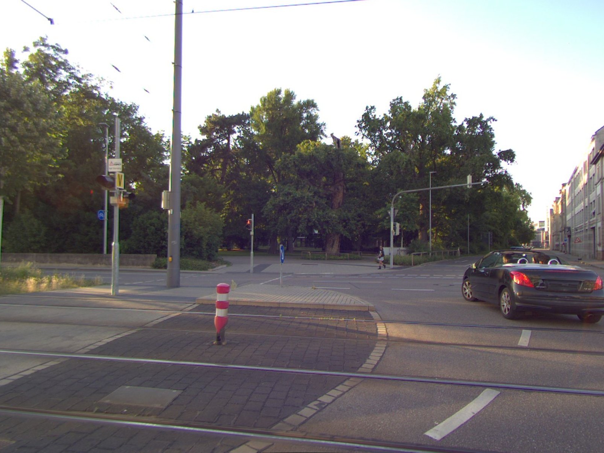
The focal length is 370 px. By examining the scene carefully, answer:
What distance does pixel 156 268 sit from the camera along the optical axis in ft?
73.7

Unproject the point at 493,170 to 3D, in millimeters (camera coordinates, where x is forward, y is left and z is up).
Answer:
(42589, -22016, 6211)

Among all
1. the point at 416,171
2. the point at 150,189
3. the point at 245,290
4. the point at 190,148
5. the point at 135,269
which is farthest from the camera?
the point at 190,148

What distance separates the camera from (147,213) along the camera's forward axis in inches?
1000

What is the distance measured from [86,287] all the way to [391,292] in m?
9.02

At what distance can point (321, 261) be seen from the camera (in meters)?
30.0

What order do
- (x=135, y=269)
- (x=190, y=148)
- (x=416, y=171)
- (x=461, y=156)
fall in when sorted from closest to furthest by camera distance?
(x=135, y=269)
(x=461, y=156)
(x=416, y=171)
(x=190, y=148)

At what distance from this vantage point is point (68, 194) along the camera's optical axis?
25.1 m

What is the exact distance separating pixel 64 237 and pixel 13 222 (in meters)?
4.60

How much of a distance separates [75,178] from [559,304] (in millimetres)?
28230

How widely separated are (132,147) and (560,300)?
160 feet

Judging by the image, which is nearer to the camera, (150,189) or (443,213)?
(150,189)

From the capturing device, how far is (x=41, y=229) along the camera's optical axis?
25575 mm

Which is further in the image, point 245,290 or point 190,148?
point 190,148

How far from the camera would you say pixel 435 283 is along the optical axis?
46.7 feet

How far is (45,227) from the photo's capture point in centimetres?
2675

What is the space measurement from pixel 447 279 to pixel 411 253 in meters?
13.4

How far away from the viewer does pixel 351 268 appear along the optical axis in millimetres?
23432

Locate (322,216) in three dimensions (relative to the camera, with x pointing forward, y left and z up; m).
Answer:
(34.31, -1.91, 0.90)

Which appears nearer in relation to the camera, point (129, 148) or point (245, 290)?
point (245, 290)

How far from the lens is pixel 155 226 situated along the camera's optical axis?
24.4 metres

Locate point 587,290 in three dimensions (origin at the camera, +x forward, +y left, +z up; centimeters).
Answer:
(660, -510, -110)

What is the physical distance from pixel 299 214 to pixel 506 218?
5015 cm
